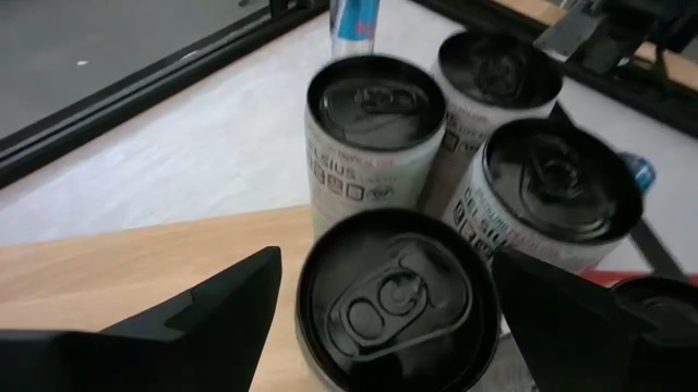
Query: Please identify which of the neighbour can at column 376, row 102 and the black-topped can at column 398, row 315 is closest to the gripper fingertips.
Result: The black-topped can.
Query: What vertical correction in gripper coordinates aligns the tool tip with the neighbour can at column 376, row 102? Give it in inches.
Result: 1.7 inches up.
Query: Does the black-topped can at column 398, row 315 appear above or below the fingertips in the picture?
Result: Below.
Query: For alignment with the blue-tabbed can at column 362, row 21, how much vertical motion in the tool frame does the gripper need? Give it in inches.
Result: 4.1 inches up.
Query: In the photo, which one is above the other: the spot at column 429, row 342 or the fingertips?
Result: The fingertips.
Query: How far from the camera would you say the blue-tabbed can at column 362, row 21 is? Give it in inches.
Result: Roughly 14.4 inches.
